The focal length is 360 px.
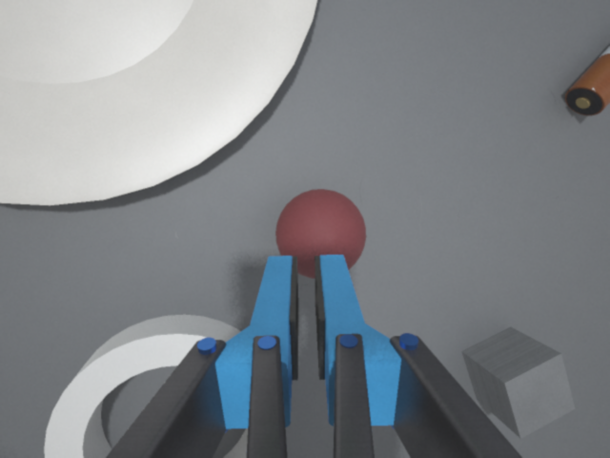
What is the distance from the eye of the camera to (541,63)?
20.9 centimetres

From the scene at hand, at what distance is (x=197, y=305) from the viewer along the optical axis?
188 millimetres

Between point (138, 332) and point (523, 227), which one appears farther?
point (523, 227)

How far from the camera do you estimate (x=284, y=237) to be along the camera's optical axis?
16.0 cm

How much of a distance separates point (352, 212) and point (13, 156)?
0.471 feet

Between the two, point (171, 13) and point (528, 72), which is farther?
point (528, 72)

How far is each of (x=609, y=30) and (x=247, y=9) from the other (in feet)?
0.699

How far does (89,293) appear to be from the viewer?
0.176 m

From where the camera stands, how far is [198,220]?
182mm

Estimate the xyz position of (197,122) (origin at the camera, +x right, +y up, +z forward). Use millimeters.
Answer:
(-48, 48, 163)

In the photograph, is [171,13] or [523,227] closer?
[171,13]

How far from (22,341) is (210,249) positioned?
0.318 ft

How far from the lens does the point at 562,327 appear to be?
0.781 feet

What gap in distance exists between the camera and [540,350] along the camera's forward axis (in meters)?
0.201

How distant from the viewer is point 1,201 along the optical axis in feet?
0.492

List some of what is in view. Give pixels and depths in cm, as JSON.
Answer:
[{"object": "block", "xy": [518, 380], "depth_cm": 19.1}, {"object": "ball", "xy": [320, 229], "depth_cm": 15.2}]

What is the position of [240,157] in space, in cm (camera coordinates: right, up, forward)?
(-3.2, 3.6, 18.2)

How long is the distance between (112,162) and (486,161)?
19.6 cm
